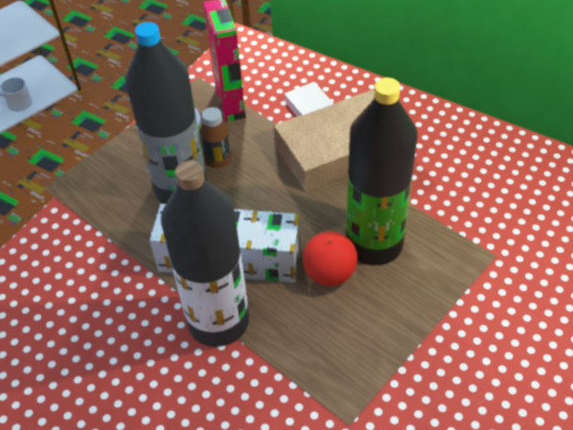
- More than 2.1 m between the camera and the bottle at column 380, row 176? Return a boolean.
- false
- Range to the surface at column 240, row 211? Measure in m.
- 1.129 m.
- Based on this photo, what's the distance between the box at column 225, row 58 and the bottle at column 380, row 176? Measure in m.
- Just about 0.391 m.
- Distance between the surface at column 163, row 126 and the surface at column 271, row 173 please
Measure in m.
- Around 0.237 m.
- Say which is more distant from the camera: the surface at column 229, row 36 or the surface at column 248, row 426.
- The surface at column 229, row 36 lies farther out.
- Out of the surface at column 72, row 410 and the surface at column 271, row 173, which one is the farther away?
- I think the surface at column 271, row 173.
